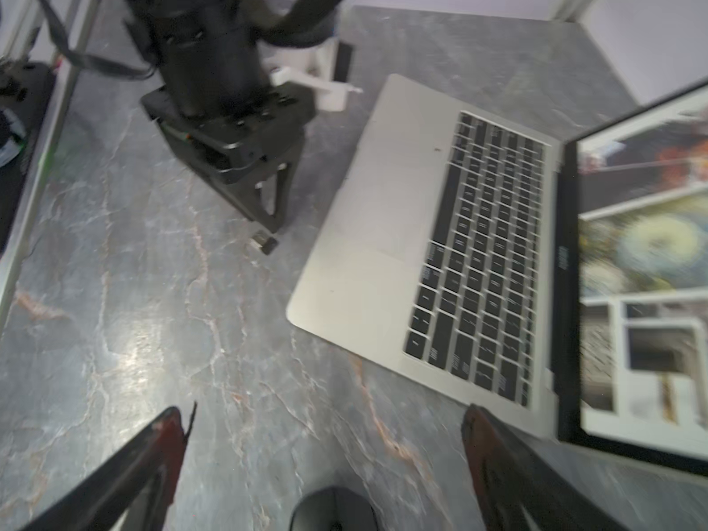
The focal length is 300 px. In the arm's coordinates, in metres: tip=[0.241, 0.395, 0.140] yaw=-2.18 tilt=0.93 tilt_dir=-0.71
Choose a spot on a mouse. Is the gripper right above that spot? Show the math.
Mouse: pixel (331, 509)
Spot straight below the gripper: (297, 421)
Error right in the image ~ 0.021 m
Error up in the image ~ -0.044 m
Image right, in the arm's axes = (cos(yaw), sin(yaw)) = (cos(-2.18), sin(-2.18)) = (-0.572, -0.820)
Image up, in the arm's axes = (-sin(yaw), cos(yaw)) = (0.820, -0.572)
Move = error right * image right + error up * image up = 0.021 * (-0.572, -0.820) + (-0.044) * (0.820, -0.572) = (-0.048, 0.008) m
Target = tip + move = (0.241, 0.395) + (-0.048, 0.008) = (0.193, 0.403) m
Distance to move = sqrt((-0.048)**2 + 0.008**2) = 0.049 m
Lined up (within 0.02 m)? 0.049 >= 0.02, so no
